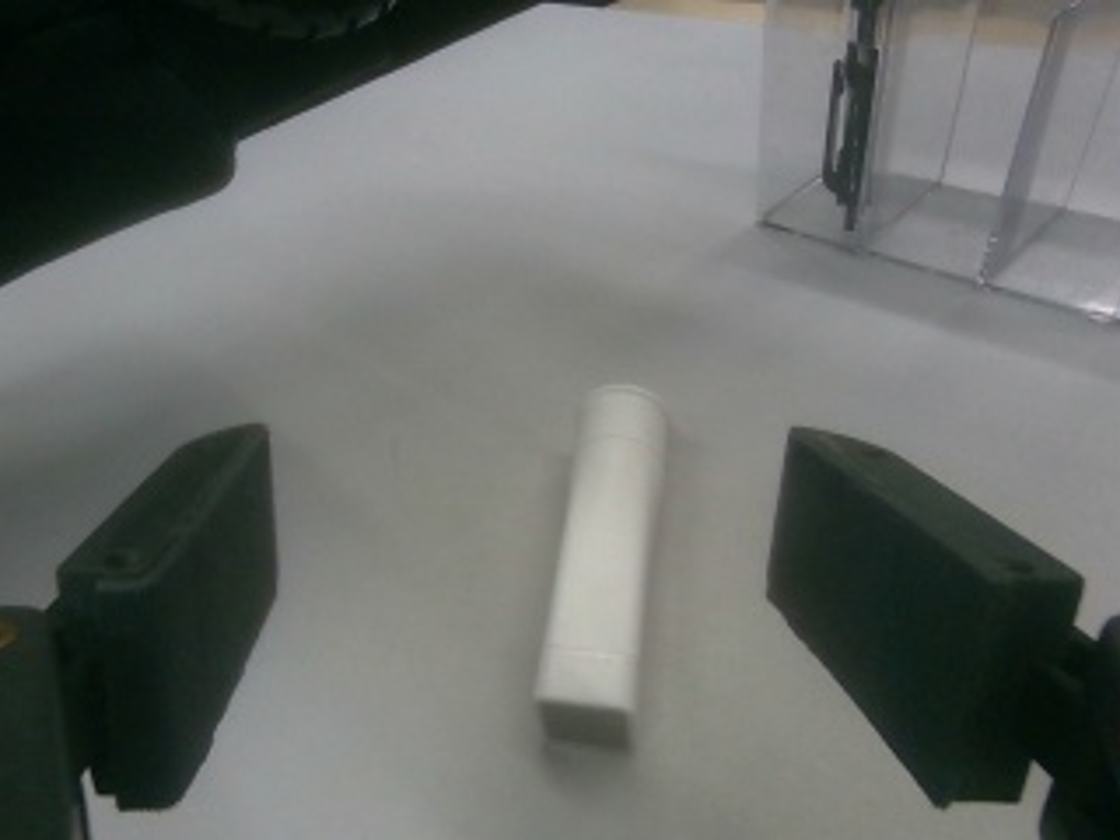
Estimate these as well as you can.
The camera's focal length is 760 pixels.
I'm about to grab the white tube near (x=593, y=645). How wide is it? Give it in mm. 18 millimetres
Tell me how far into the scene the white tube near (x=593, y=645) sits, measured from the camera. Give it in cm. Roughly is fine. 15 centimetres
